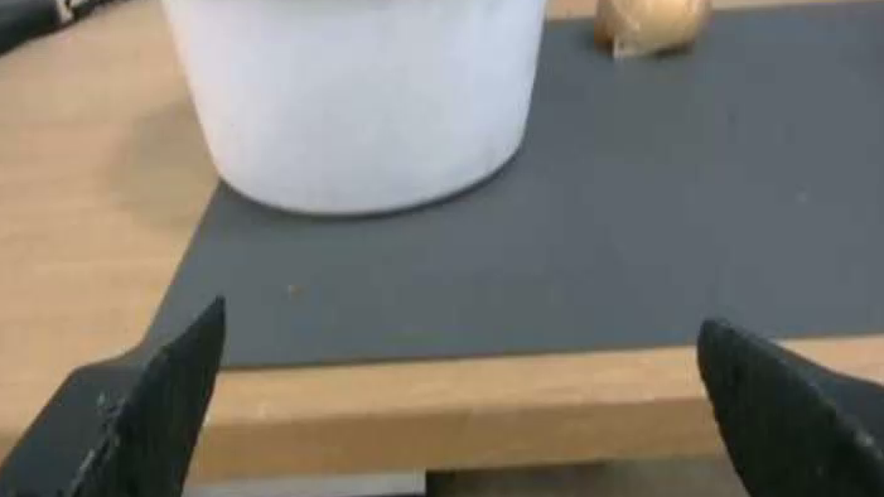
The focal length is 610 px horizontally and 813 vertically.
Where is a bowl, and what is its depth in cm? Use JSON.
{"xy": [349, 46], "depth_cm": 26.4}
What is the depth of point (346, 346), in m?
0.26
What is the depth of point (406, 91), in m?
0.28
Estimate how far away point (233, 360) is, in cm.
25.7
